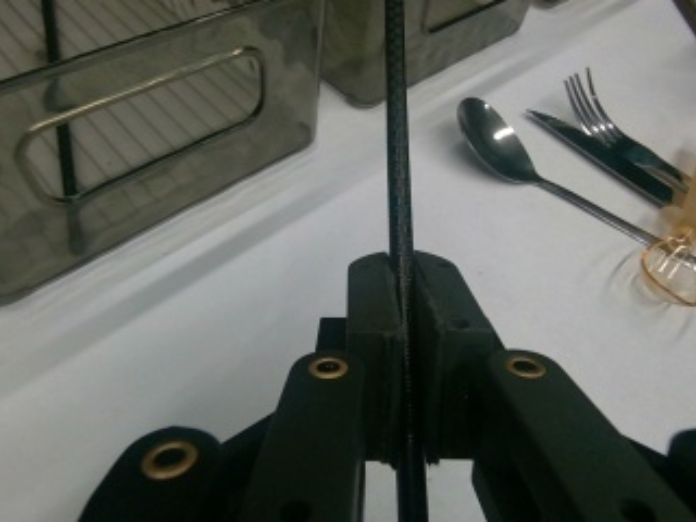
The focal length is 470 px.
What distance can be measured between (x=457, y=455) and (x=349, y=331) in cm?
2.8

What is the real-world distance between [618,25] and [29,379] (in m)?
0.406

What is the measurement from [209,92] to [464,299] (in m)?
0.199

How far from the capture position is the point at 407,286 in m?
0.097

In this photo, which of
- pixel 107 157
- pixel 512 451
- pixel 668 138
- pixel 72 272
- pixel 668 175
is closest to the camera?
pixel 512 451

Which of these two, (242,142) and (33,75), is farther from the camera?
(242,142)

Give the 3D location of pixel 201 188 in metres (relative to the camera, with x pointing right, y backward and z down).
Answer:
(-0.060, -0.195, -0.030)

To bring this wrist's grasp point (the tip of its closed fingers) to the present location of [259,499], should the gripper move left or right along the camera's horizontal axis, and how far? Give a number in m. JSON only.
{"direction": "left", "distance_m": 0.020}

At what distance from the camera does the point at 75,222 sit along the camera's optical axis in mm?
161

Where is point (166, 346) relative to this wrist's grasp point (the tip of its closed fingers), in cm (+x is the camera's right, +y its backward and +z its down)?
(-7.5, -5.3, 2.3)

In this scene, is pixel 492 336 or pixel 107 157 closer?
pixel 492 336

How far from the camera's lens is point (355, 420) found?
2.37 inches

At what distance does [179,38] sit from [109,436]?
0.408ft

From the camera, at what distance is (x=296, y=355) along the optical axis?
0.170 meters

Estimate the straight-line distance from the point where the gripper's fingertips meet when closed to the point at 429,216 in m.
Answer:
0.107

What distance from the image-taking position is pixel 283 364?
167 mm

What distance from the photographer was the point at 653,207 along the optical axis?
0.231 metres

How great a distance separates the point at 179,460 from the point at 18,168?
0.117m

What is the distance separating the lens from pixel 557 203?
0.226 meters

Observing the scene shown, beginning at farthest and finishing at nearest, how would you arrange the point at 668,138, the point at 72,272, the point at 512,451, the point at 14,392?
the point at 668,138 → the point at 72,272 → the point at 14,392 → the point at 512,451

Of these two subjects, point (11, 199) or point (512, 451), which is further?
point (11, 199)

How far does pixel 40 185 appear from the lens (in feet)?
0.469

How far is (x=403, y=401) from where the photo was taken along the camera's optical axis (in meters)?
0.084

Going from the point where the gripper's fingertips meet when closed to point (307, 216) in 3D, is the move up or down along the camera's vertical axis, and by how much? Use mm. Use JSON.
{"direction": "up", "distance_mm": 27}

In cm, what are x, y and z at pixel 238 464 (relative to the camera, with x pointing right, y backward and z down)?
(-1.4, -6.2, 2.7)

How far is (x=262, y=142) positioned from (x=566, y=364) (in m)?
0.152

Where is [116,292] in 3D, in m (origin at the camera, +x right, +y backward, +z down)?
(-0.086, -0.176, 0.012)
